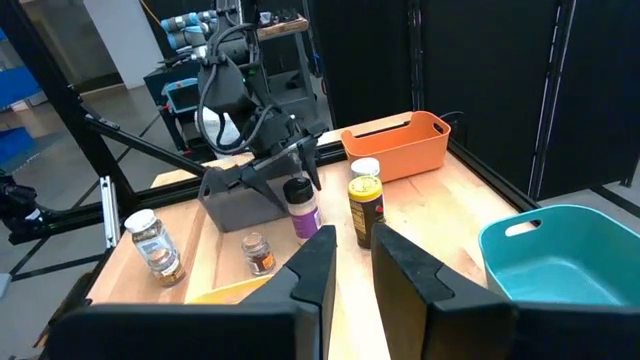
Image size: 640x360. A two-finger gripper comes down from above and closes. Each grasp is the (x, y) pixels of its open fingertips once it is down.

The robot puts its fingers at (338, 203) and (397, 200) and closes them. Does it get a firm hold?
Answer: Yes

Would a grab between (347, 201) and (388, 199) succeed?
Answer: Yes

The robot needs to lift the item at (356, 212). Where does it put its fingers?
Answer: [[343, 205], [390, 197]]

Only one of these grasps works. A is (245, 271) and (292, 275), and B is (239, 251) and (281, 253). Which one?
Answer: B

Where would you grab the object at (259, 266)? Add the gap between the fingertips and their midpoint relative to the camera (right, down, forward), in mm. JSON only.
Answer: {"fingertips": [[240, 262], [276, 246]], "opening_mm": 59, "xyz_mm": [-98, 112, 497]}

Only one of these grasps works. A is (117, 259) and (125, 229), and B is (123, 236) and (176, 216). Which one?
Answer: B

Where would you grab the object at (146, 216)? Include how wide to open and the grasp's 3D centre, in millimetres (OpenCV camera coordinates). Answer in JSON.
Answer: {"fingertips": [[120, 249], [176, 223]], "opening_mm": 89, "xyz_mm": [-280, 87, 519]}

